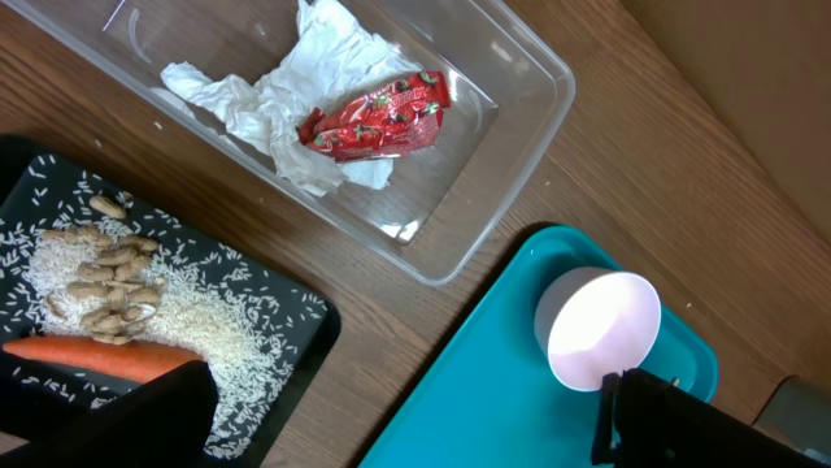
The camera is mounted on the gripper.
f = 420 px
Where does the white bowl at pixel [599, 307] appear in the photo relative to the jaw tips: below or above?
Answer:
Above.
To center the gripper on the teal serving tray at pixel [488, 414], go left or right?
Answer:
right
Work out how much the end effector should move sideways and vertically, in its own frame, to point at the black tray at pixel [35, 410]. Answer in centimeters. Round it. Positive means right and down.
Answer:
-29, 19
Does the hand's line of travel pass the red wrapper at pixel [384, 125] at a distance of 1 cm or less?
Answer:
Nope.
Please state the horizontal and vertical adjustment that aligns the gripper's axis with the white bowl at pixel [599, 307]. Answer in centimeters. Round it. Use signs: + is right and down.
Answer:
18, 17
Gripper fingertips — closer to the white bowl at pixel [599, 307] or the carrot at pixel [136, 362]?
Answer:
carrot
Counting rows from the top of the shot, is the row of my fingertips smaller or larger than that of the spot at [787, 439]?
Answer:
Smaller.
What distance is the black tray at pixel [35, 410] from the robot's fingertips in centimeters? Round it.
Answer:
38
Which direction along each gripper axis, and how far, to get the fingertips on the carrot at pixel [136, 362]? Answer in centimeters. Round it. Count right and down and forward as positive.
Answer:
-22, 16, 17
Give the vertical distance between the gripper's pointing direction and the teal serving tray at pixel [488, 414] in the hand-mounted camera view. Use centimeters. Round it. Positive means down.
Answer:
28
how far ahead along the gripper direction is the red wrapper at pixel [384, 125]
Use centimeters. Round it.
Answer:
24
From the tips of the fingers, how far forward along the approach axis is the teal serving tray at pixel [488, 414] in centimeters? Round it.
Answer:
23
